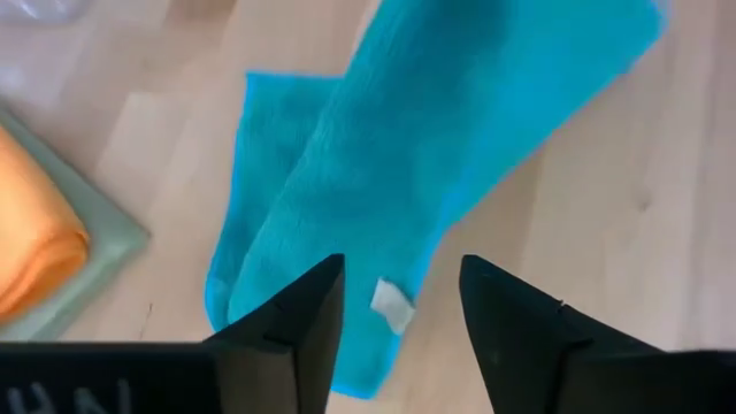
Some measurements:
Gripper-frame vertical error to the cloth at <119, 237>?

The gripper should go 1.4 inches down.

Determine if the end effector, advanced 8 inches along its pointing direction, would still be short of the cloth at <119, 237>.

no

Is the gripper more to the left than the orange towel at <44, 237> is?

no

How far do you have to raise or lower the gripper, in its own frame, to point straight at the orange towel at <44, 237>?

Move 0.9 inches down.

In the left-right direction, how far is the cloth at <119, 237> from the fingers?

6.4 inches left or so.

